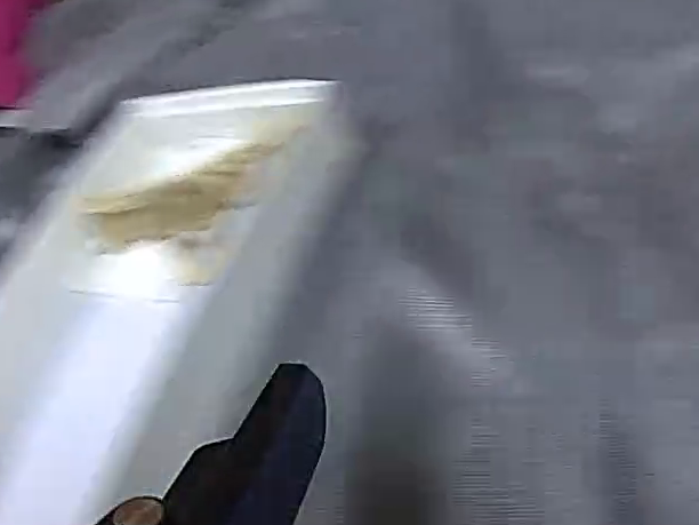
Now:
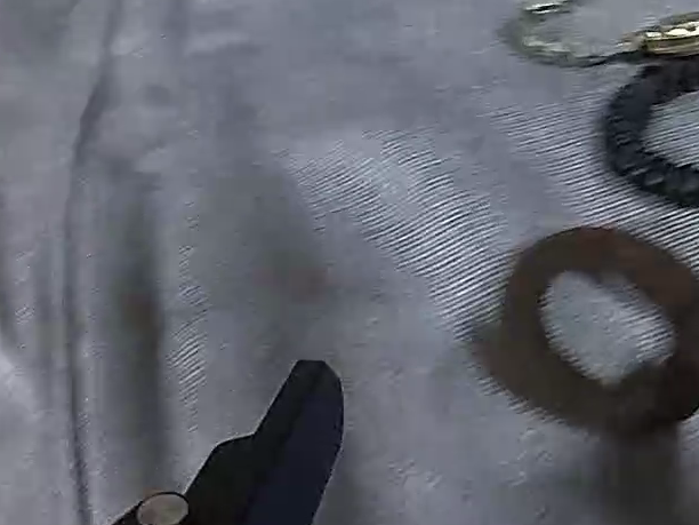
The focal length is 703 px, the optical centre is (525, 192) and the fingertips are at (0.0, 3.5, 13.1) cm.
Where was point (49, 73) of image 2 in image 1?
[486, 162]
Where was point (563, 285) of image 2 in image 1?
out of view
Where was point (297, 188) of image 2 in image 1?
out of view
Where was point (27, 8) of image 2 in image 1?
[460, 114]
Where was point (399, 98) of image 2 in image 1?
out of view
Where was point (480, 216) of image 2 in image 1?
out of view
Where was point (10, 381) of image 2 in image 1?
[490, 364]
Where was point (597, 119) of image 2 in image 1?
out of view
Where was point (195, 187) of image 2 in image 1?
[637, 249]
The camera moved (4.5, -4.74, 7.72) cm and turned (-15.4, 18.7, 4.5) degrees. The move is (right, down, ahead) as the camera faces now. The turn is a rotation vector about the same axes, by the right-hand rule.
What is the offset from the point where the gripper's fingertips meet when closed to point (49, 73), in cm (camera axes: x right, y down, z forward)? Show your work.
Match in image 1: (486, 162)
Lens distortion: too large to triangulate
Depth ≈ 19.8 cm
Right of the camera ≈ -16.3 cm
Down from the camera ≈ -4.1 cm
Offset = (right, down, depth) − fingertips = (-16.3, -4.1, 19.8) − (0.0, 3.5, 13.1) = (-16.3, -7.6, 6.7) cm
Between the fingers? no
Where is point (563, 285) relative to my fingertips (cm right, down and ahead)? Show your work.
Match in image 1: out of view, so can't triangulate
Depth ≈ 15.5 cm
Right of the camera = (x − centre x) × depth / focal length = (563 − 525) × 15.5 / 703 = 0.8 cm
Down from the camera = (y − centre y) × depth / focal length = (285 − 192) × 15.5 / 703 = 2.1 cm
Offset = (right, down, depth) − fingertips = (0.8, 2.1, 15.5) − (0.0, 3.5, 13.1) = (0.8, -1.4, 2.4) cm
Between the fingers? no
